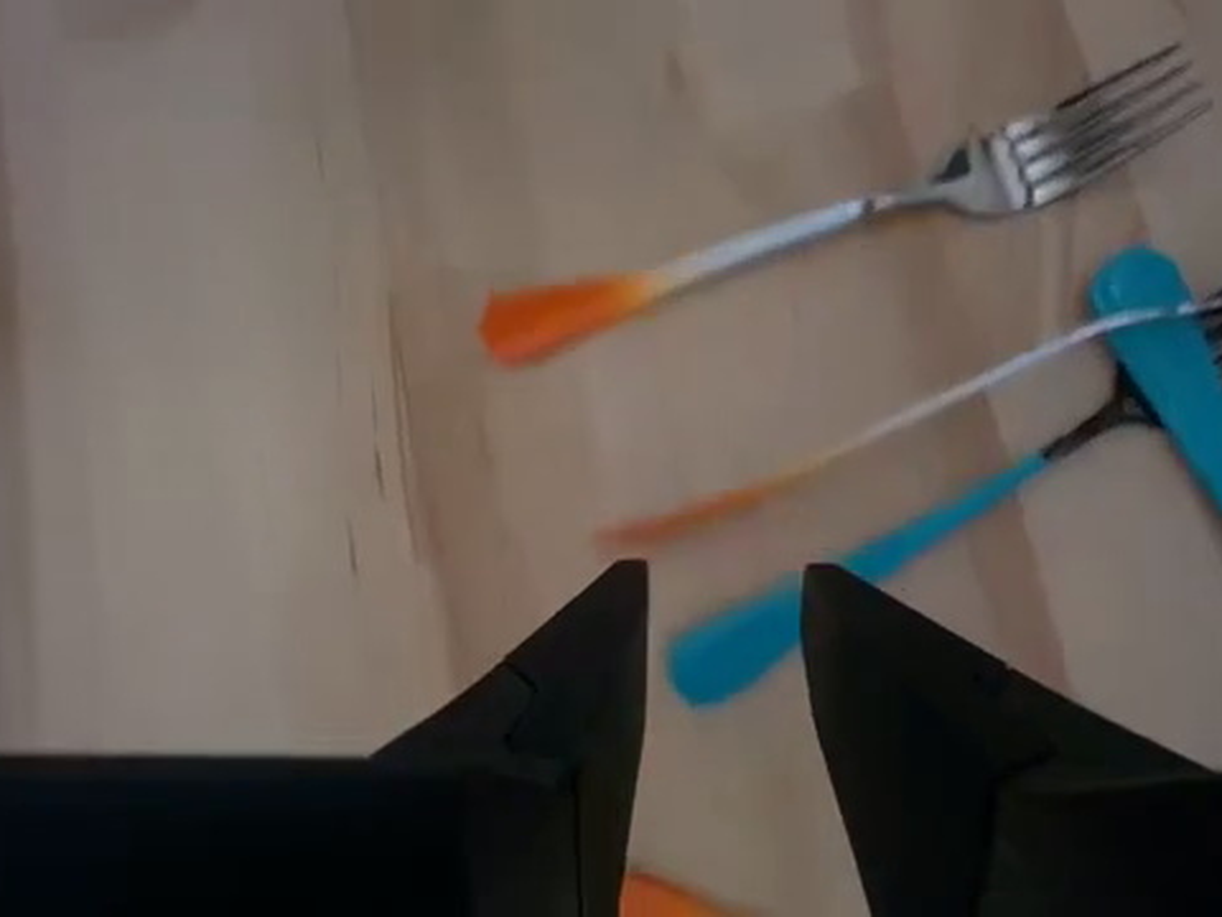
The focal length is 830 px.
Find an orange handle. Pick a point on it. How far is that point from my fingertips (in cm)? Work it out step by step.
Where the fingertips would meet: at (738, 612), depth ≈ 11.0 cm
Orange handle: at (540, 317), depth ≈ 21.0 cm
Ahead = object depth - fingertip depth = 21.0 - 11.0 = 10.0 cm
Right of the fingertips ≈ -4.1 cm
Down from the fingertips ≈ -5.7 cm
Total distance = sqrt(ahead^2 + right^2 + down^2) = sqrt(10.0^2 + (-4.1)^2 + (-5.7)^2) = 12.2 cm
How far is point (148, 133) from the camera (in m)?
0.237
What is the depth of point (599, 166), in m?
0.216
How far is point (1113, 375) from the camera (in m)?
0.190
